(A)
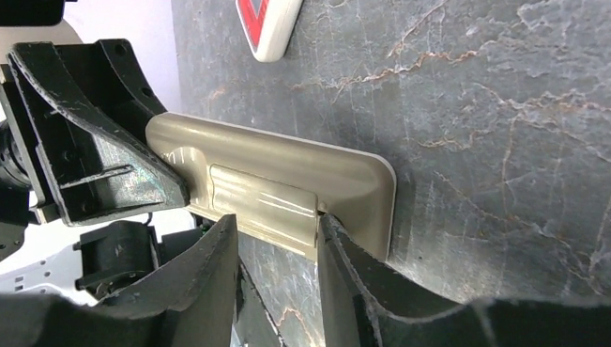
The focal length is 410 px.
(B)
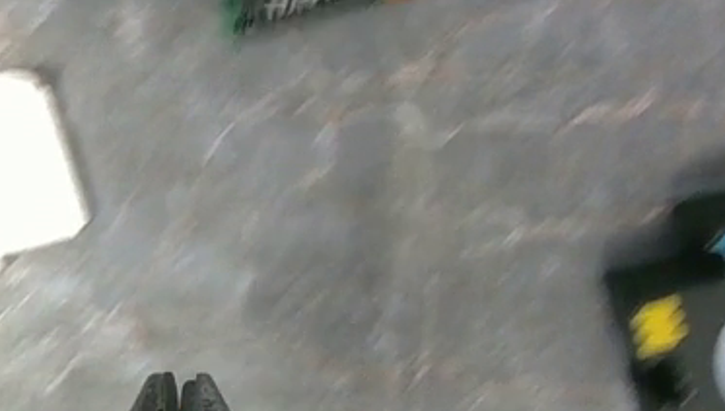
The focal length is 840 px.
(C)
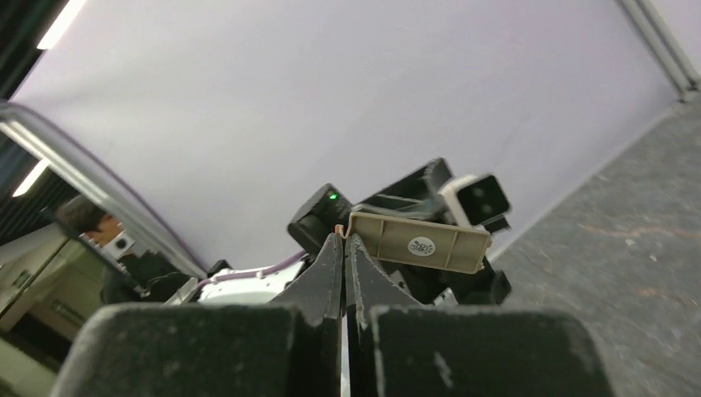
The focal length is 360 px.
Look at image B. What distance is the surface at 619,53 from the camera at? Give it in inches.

6.8 inches

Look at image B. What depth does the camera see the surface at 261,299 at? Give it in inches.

7.0 inches

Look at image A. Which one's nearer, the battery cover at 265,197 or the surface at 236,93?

the battery cover at 265,197

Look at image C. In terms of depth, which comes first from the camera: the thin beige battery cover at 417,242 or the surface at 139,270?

the thin beige battery cover at 417,242

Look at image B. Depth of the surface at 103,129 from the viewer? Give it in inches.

6.6 inches

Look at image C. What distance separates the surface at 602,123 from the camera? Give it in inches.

29.3 inches

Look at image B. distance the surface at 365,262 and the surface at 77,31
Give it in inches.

3.0 inches

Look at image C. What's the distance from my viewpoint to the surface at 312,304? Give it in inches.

3.0 inches

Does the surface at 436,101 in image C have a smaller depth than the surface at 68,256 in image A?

nope

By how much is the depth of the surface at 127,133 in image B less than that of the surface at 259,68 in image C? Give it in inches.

21.2 inches

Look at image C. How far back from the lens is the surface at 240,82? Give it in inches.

28.1 inches

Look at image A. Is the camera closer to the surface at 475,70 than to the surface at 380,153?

yep

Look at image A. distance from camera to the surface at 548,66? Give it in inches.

3.7 inches

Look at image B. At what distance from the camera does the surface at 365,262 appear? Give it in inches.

7.0 inches

